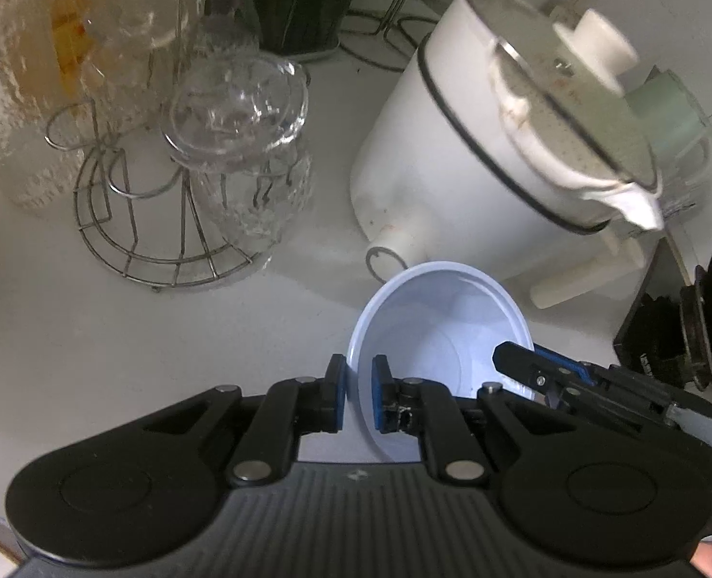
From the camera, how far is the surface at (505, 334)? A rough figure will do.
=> I'd say 20 centimetres.
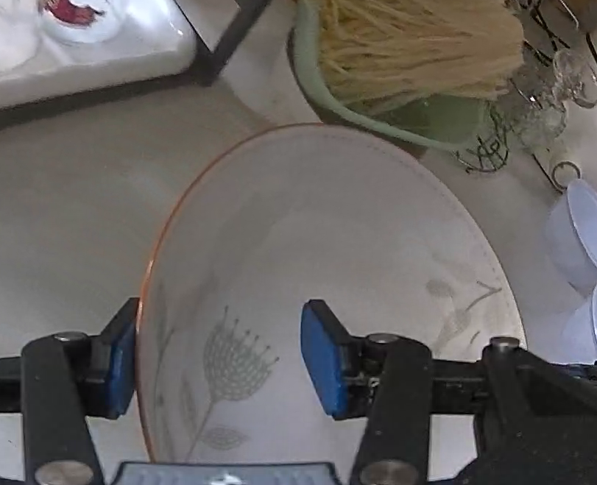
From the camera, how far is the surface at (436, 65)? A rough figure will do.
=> I'd say 31 centimetres.
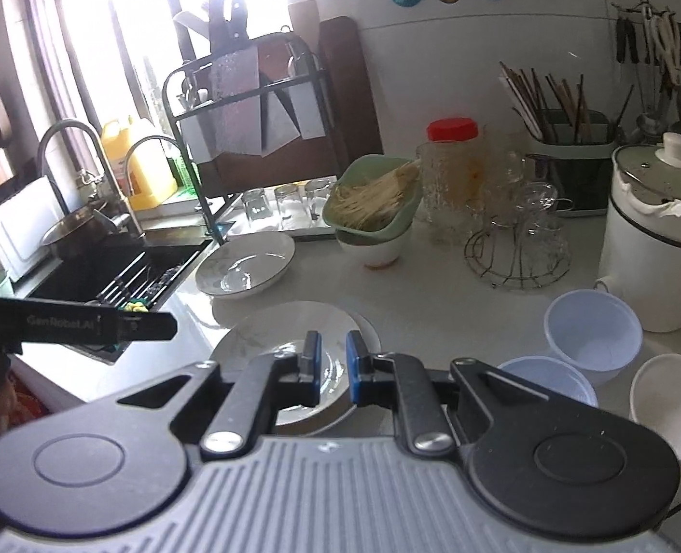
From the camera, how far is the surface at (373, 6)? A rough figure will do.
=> I'd say 50 centimetres.
